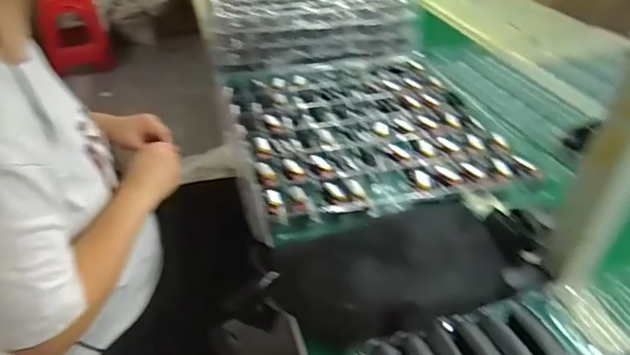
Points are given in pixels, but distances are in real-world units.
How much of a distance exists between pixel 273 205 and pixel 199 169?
104.0cm

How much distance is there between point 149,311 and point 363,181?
386mm

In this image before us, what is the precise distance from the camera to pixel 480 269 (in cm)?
56.5

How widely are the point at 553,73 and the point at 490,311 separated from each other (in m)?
0.73

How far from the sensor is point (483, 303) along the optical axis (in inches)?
21.65

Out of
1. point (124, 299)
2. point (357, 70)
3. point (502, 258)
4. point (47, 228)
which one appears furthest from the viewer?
point (357, 70)

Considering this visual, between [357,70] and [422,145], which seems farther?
[357,70]

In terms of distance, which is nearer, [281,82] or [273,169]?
[273,169]

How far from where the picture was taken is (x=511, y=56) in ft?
3.73

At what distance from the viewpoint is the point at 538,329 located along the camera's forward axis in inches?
20.39

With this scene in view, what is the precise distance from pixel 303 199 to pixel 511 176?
316 mm

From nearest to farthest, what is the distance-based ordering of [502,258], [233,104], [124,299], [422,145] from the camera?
[502,258], [124,299], [422,145], [233,104]

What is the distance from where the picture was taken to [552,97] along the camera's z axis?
0.98 meters

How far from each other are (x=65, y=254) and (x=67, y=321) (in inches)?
2.90

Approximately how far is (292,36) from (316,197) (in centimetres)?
50.5

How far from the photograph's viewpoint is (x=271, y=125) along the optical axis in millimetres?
837

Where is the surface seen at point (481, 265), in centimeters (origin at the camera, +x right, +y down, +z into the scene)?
(18.4, 9.8, 57.0)

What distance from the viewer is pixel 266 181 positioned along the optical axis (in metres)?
0.71

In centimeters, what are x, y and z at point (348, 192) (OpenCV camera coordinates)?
(4.5, 2.1, 69.4)

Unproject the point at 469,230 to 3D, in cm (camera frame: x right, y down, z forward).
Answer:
(17.7, 6.1, 58.4)

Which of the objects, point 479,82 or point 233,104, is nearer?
point 233,104

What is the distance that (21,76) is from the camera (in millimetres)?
512

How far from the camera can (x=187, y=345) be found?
0.69 metres
